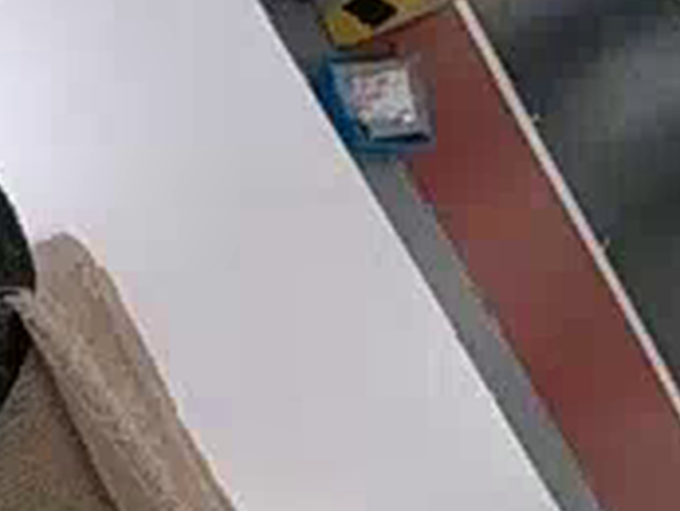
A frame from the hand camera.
Is pixel x=524, y=316 nearer the camera than pixel x=64, y=88 is? Write 1 for yes and 0 for no.
Answer:
0
Depth to pixel x=579, y=151, please.
Answer:
~3.33 metres.
I want the one farther from the camera, pixel x=485, y=277 or pixel x=312, y=241.
Answer:
Pixel x=485, y=277.
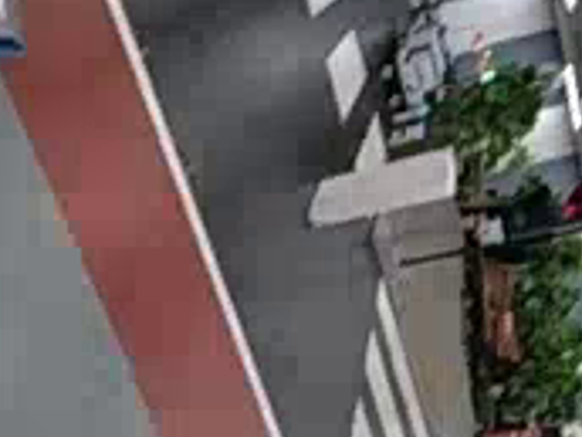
Is pixel x=99, y=86 nearer the camera than pixel x=211, y=160 is? Write 1 for yes and 0 for no.
Answer:
1
Depth to pixel x=546, y=387, please.
Answer:
~10.30 metres.
I want the one farther from the camera, pixel x=11, y=299 or pixel x=225, y=330.
Answer:
Pixel x=225, y=330.
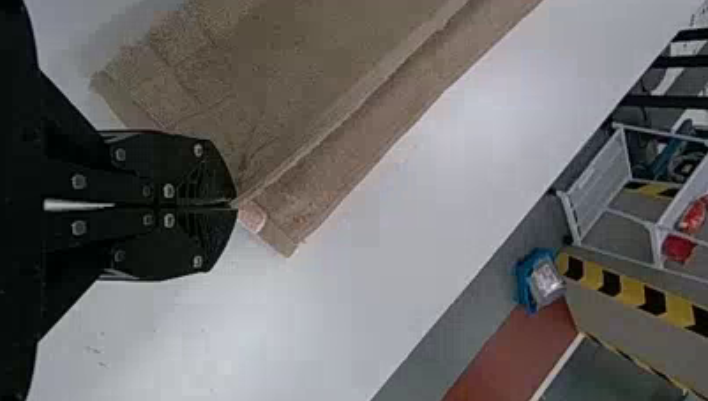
Is pixel x=636, y=357 nearer the camera than pixel x=67, y=357 is? Write 1 for yes and 0 for no.
Answer:
0
Depth to pixel x=632, y=198, please.
Answer:
~2.09 metres.
I want the one farther from the camera, pixel x=345, y=308 or pixel x=525, y=258.
Answer:
Pixel x=525, y=258.
